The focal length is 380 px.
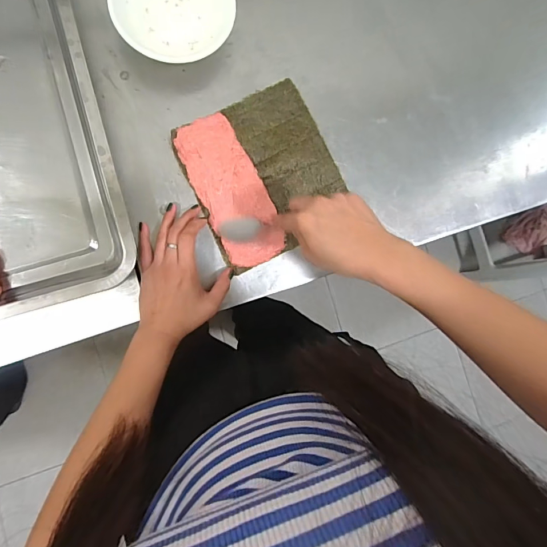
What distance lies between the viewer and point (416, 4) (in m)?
0.52

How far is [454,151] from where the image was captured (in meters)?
0.55

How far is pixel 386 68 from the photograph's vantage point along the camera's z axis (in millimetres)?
519

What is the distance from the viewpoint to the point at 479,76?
0.56 metres

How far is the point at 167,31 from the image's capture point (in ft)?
1.40

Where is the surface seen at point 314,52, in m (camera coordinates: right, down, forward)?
(0.055, -0.305, 0.494)

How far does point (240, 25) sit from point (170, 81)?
12.3 centimetres

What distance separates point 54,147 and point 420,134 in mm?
483

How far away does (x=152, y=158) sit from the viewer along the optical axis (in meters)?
0.44

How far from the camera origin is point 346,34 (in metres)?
0.50

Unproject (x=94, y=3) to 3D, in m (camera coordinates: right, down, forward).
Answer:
(-0.222, -0.337, 0.407)

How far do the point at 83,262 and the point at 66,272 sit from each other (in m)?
0.02

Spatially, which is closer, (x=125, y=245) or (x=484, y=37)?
(x=125, y=245)

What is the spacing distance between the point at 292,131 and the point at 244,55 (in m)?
0.12

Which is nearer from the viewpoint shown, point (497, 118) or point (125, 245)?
point (125, 245)

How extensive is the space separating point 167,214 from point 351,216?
217mm

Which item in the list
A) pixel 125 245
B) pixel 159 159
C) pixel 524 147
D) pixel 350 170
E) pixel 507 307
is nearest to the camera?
pixel 507 307

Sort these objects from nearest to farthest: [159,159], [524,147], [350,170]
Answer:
[159,159], [350,170], [524,147]

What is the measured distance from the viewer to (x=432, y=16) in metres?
0.52

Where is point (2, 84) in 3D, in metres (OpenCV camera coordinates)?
(-0.325, -0.226, 0.391)

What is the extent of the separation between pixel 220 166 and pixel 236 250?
107 mm

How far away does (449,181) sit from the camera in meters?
0.55
